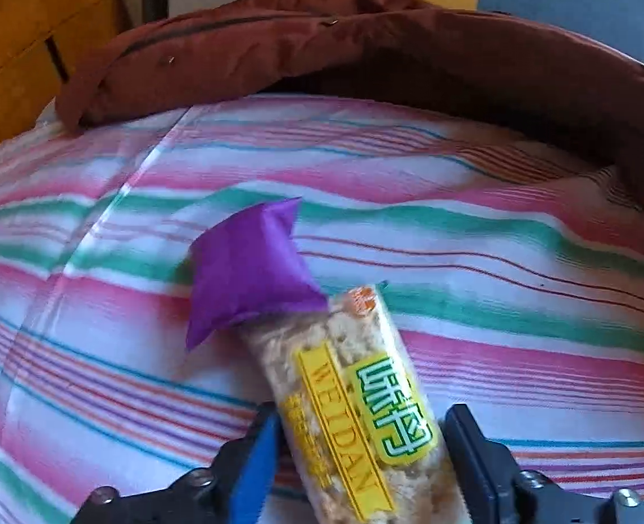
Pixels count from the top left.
I want to know how far the spot at 409,467 is from the camera. Report lengths in inches.

Depth: 3.5 inches.

what's the real distance the spot at 408,432 to the spot at 409,467
Report lengths in inches.

Just about 0.4 inches.

Which one is farther, camera-wise: the spot at 315,186 or the spot at 551,427?

The spot at 315,186, by depth.

